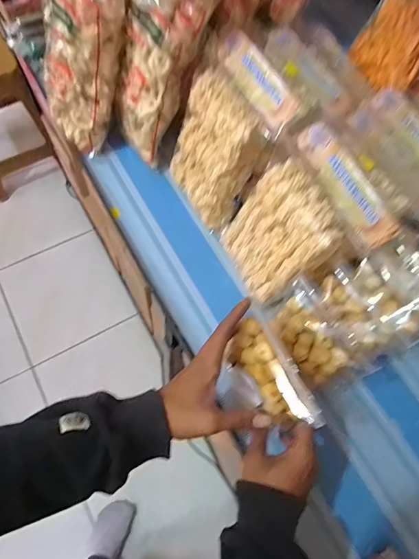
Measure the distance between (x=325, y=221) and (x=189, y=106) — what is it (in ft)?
0.954

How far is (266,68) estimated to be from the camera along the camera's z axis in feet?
1.708

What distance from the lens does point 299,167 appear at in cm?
49.6

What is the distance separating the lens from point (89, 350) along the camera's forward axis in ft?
4.615

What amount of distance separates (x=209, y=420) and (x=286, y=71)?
0.489 m

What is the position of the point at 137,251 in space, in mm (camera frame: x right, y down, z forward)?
(-137, -53, 732)

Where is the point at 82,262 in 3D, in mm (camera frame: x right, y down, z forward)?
(-490, -65, 1482)

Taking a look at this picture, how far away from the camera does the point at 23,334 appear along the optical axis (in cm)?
141.6

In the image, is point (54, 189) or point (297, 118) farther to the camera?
point (54, 189)

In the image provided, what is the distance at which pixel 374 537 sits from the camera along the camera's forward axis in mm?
508

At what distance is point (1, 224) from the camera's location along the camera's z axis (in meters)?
1.685

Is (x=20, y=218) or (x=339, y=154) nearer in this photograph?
(x=339, y=154)

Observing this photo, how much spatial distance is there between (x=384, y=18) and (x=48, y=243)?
1.546 m

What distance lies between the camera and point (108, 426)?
0.355 metres

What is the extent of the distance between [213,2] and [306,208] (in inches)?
11.91

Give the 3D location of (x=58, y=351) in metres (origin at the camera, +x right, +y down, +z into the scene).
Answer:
(-0.556, 0.266, 1.407)

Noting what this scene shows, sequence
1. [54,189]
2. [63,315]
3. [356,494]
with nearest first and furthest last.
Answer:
[356,494], [63,315], [54,189]

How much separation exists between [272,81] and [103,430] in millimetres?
472

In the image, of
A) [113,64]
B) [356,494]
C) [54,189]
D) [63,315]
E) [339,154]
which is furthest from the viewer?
[54,189]

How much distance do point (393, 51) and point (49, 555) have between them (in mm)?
1413

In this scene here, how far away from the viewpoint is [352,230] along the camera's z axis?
46.2cm

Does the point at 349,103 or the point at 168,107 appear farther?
the point at 168,107

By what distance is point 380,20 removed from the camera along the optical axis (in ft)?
1.995
